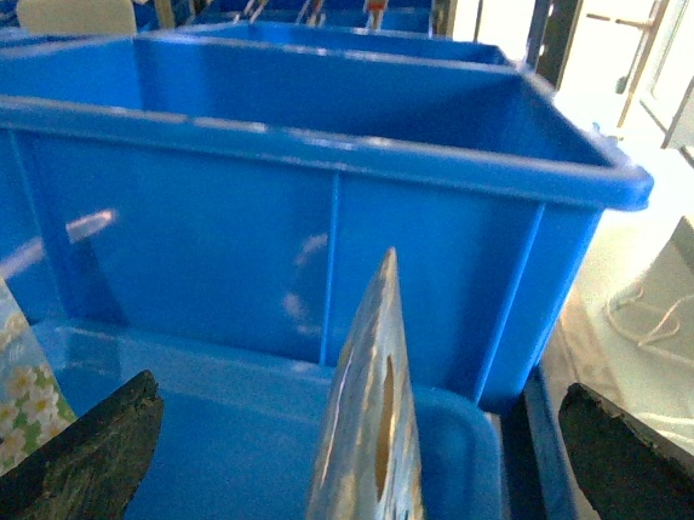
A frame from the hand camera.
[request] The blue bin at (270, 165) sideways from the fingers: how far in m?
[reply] left 0.036 meters
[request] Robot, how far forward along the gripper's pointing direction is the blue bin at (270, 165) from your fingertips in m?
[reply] 0.162 meters
